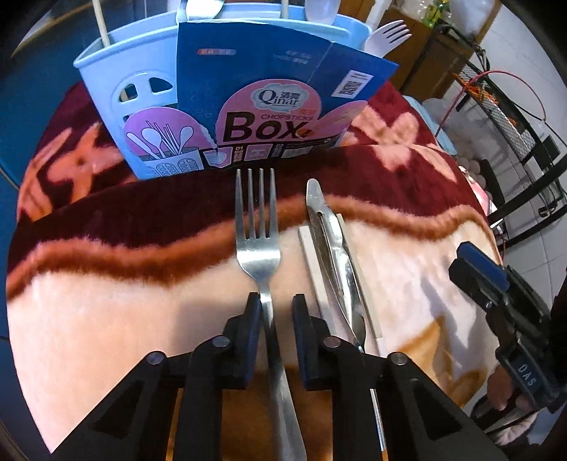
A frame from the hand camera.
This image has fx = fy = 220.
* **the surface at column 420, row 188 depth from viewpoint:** 0.182 m
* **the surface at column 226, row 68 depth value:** 0.071 m
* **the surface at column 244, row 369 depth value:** 0.068 m
